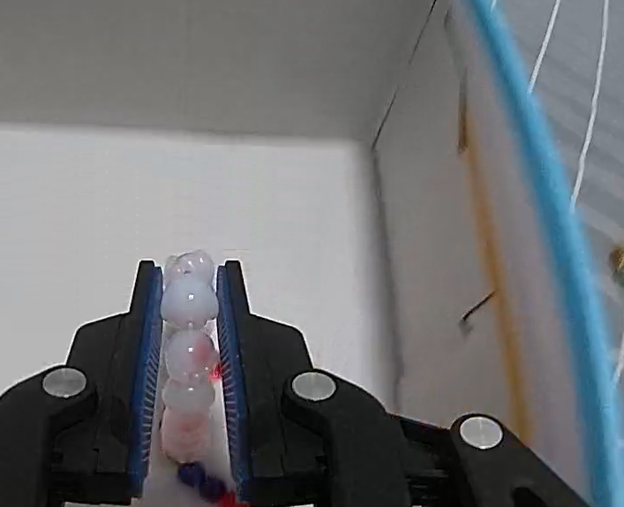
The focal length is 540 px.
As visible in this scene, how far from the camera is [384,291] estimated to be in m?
0.23

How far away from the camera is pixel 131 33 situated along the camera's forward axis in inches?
7.21

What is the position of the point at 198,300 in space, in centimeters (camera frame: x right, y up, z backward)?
(-2.4, -1.0, -11.6)

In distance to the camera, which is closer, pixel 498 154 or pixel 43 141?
pixel 498 154

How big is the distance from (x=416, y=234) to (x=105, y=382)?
149 millimetres

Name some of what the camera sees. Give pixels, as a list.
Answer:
- pale pink bead bracelet (191,331)

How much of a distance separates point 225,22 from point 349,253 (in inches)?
4.27

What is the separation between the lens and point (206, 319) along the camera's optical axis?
0.12 metres

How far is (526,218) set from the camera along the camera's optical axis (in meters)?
0.13

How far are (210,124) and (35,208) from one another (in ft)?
0.29

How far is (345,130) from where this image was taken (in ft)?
0.82

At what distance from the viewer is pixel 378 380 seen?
0.21 m

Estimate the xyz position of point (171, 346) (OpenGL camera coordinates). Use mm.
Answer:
(-30, -21, -116)

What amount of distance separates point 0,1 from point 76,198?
0.09 m

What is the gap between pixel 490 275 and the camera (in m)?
0.15

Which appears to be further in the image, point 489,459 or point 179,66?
point 179,66

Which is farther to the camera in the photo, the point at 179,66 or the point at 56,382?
the point at 179,66

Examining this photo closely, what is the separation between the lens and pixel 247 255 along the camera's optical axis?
0.22m
